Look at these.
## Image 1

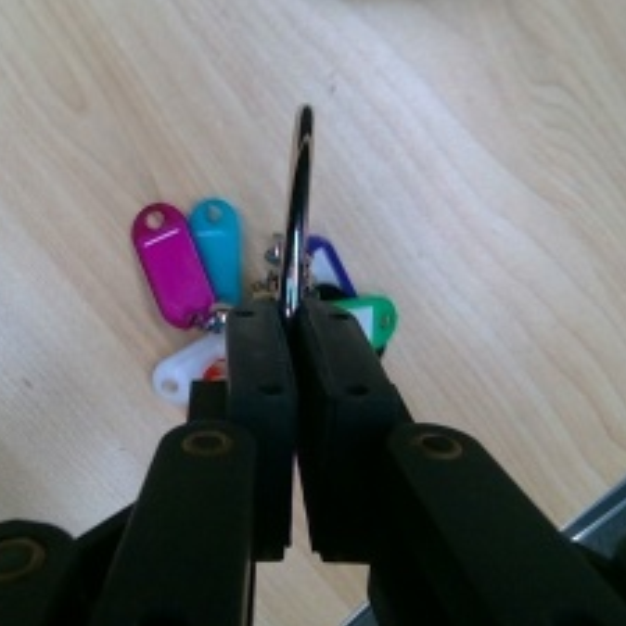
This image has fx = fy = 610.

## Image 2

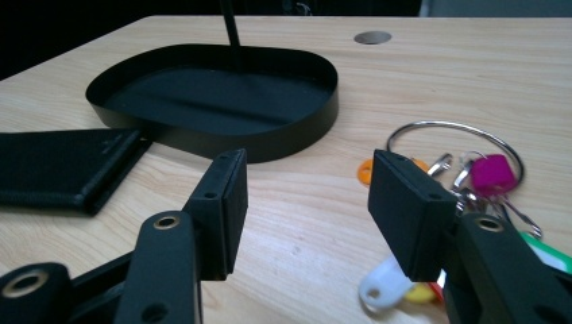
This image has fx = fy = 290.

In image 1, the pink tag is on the left.
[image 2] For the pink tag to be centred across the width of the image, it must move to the left.
